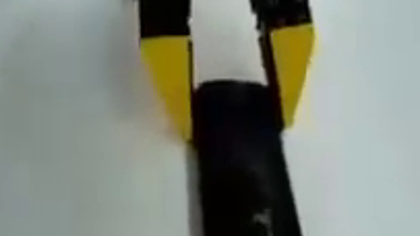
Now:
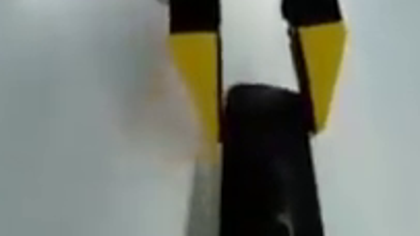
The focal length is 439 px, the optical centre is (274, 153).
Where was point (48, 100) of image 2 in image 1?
[144, 91]
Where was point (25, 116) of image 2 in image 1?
[124, 111]
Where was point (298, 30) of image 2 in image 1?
moved
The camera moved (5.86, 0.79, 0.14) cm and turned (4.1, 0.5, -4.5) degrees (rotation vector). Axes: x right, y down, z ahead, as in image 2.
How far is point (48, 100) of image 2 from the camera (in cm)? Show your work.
Same point in image 1: (144, 91)
Lens distortion: too large to triangulate
Depth ≈ 22.2 cm
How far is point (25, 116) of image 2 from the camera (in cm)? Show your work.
Same point in image 1: (124, 111)
Lens distortion: too large to triangulate
Depth ≈ 21.1 cm
